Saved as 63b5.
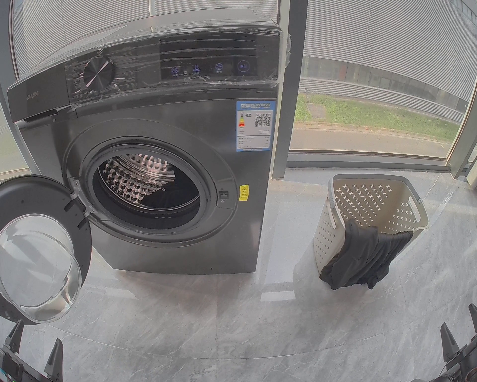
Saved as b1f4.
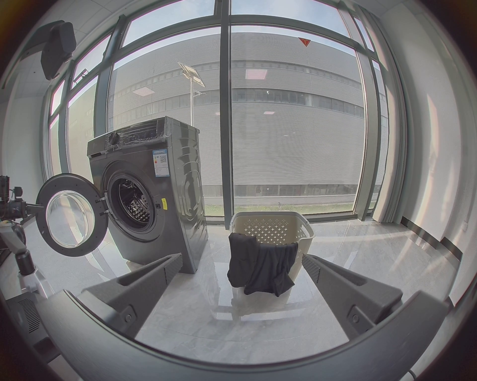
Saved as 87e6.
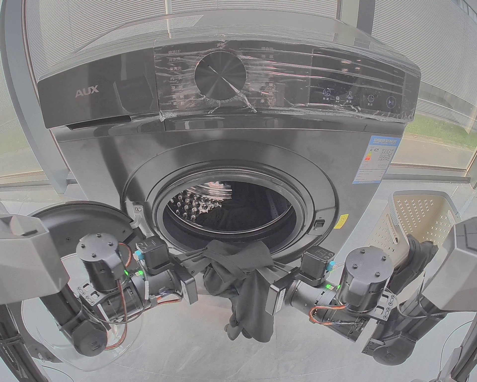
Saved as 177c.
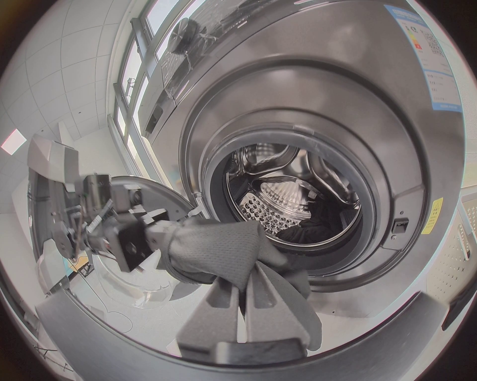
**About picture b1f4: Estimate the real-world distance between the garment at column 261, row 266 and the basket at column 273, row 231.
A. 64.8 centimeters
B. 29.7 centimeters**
B.

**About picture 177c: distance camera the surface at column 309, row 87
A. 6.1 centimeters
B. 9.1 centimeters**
B.

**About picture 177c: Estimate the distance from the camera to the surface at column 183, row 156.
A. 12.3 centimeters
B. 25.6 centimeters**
B.

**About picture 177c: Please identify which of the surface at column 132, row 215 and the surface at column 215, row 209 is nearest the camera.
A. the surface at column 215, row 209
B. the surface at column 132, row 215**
B.

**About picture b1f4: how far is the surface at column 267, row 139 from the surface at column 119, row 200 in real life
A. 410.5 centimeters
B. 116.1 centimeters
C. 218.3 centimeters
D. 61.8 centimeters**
B.

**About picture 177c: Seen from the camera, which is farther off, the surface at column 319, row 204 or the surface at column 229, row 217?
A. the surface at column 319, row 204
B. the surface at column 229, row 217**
A.

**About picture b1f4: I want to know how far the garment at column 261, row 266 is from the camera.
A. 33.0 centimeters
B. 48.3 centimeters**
B.

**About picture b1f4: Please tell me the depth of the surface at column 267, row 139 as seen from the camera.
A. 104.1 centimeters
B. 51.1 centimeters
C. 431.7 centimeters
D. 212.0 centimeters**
A.

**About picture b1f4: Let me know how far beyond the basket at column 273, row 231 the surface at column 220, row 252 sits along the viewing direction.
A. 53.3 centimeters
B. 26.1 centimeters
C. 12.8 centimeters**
C.

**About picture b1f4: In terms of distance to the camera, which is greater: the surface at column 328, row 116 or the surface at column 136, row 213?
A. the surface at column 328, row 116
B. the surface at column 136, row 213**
A.

